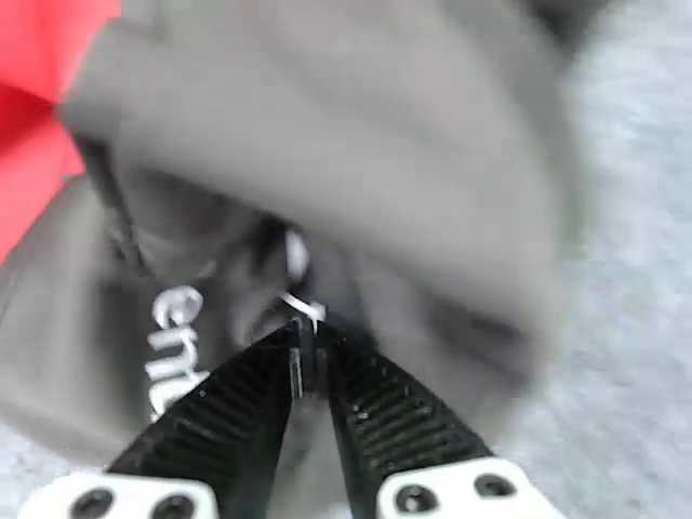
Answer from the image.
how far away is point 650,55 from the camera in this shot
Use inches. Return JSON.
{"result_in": 5.4}

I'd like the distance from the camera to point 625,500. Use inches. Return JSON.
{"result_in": 7.3}

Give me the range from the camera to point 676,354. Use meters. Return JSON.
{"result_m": 0.165}

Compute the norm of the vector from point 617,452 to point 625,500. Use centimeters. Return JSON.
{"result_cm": 2.4}

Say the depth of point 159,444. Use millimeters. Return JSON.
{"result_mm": 84}

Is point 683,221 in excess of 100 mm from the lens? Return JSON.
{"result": true}

